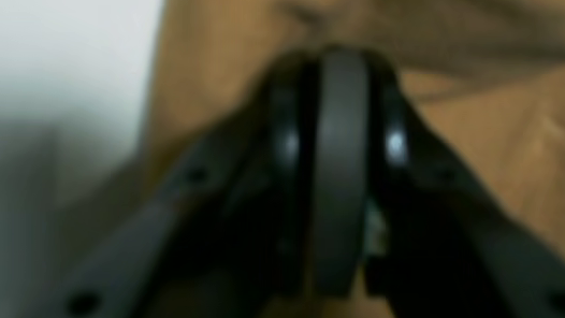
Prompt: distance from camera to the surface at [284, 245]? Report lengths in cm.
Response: Approximately 10.2 centimetres.

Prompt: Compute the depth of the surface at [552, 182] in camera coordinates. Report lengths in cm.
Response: Approximately 16.7 centimetres.

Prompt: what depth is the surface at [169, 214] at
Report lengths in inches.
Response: Approximately 3.2 inches.

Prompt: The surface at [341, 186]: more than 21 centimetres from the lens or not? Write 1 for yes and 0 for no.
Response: 0

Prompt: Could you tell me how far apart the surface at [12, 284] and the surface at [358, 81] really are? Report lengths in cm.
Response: Approximately 8.8 centimetres.

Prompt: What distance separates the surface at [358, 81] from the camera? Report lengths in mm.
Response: Approximately 100 millimetres.

